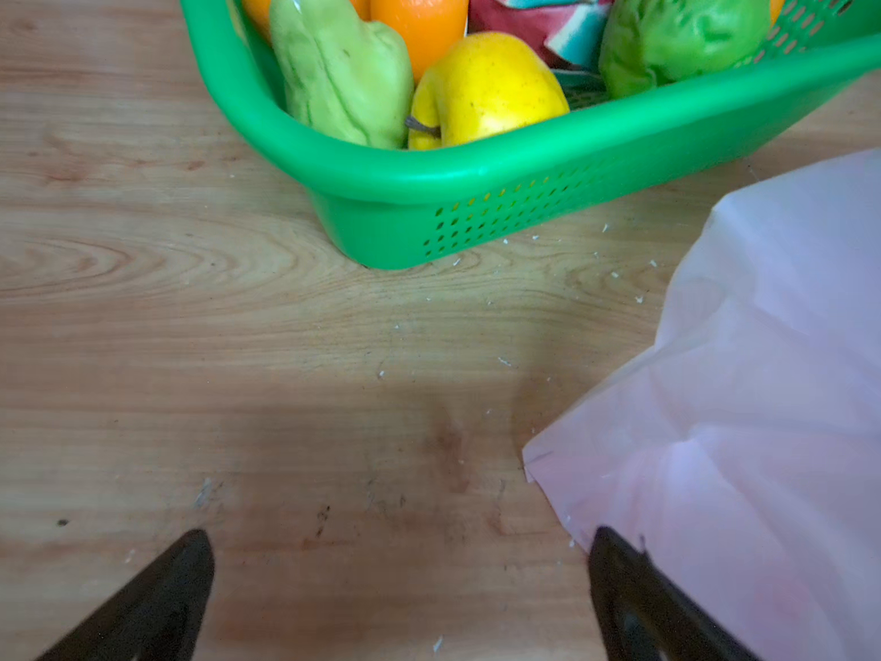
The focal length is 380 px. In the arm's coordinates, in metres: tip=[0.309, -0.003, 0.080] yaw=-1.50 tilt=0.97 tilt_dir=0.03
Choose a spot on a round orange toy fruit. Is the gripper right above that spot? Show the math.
Round orange toy fruit: at (437, 34)
Going straight down, the gripper lands at: (385, 552)
Error right in the picture ≈ 0.024 m
Error up in the picture ≈ 0.232 m
Picture right, in the arm's axes = (cos(yaw), sin(yaw)) = (cos(-1.50), sin(-1.50)) = (0.071, -0.997)
Picture up, in the arm's axes = (-sin(yaw), cos(yaw)) = (0.997, 0.071)
Move = error right · picture right + error up · picture up = 0.024 · (0.071, -0.997) + 0.232 · (0.997, 0.071) = (0.233, -0.007) m
New position = tip + move = (0.309, -0.003) + (0.233, -0.007) = (0.542, -0.010) m
Distance to move = √(0.233² + (-0.007)²) = 0.233 m
Lined up (within 0.02 m)? 0.233 ≥ 0.02, so no
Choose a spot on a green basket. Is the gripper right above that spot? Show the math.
Green basket: at (600, 144)
Going straight down, the gripper lands at: (385, 552)
Error right in the picture ≈ 0.062 m
Error up in the picture ≈ 0.102 m
Picture right, in the arm's axes = (cos(yaw), sin(yaw)) = (cos(-1.50), sin(-1.50)) = (0.071, -0.997)
Picture up, in the arm's axes = (-sin(yaw), cos(yaw)) = (0.997, 0.071)
Move = error right · picture right + error up · picture up = 0.062 · (0.071, -0.997) + 0.102 · (0.997, 0.071) = (0.106, -0.055) m
New position = tip + move = (0.309, -0.003) + (0.106, -0.055) = (0.415, -0.058) m
Distance to move = √(0.106² + (-0.055)²) = 0.119 m
Lined up (within 0.02 m)? 0.119 ≥ 0.02, so no
